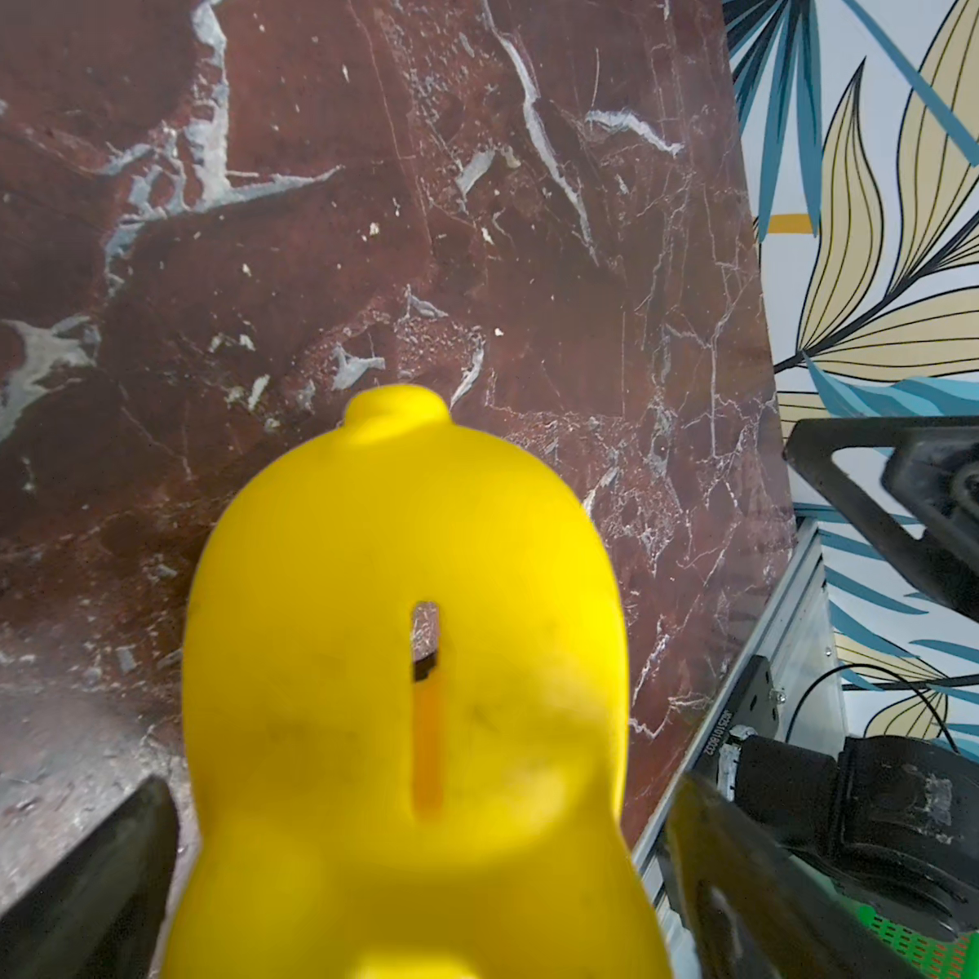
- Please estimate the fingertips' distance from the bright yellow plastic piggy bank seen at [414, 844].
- Around 1.4 cm.
